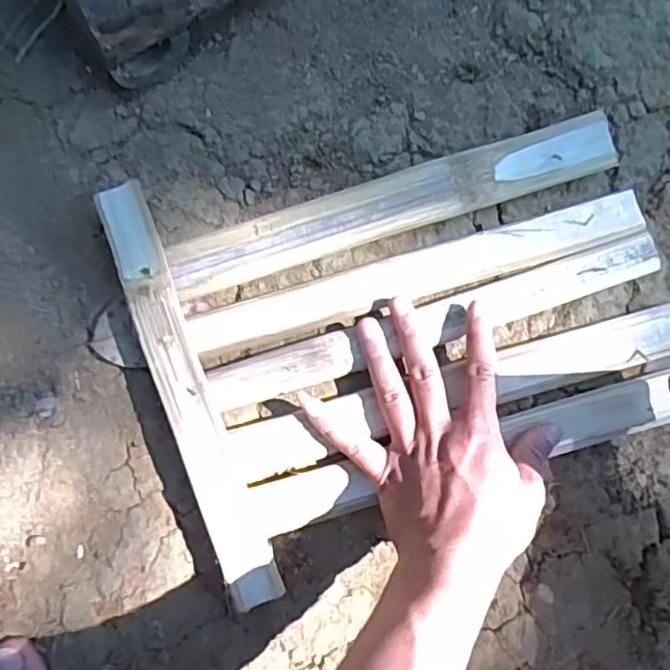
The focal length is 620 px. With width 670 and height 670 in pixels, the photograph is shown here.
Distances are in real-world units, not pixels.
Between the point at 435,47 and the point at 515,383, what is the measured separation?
256 millimetres

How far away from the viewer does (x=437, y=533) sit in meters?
0.350

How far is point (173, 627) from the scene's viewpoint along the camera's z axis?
41.1 centimetres

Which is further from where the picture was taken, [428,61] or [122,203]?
[428,61]

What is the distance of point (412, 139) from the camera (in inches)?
17.88

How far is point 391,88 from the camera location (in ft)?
1.513

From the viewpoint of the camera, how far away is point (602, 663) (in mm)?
430

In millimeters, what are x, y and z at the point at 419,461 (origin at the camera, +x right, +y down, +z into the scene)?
(52, 78, 385)

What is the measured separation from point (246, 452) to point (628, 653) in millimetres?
301

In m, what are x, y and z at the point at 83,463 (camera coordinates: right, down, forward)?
(-0.172, 0.088, 0.424)

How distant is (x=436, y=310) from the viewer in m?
0.422

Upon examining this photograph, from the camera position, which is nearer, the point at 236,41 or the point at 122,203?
the point at 122,203

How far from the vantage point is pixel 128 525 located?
1.370ft

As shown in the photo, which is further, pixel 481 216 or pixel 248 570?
pixel 481 216

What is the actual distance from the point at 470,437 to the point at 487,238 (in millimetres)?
141

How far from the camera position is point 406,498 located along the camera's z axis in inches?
14.89

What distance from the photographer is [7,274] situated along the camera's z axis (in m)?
0.438

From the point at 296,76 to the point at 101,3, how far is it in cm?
14.1

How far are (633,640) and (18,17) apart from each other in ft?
2.042

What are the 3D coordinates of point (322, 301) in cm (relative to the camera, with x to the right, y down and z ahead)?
(-0.8, -2.3, 42.8)

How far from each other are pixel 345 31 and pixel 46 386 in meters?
0.335
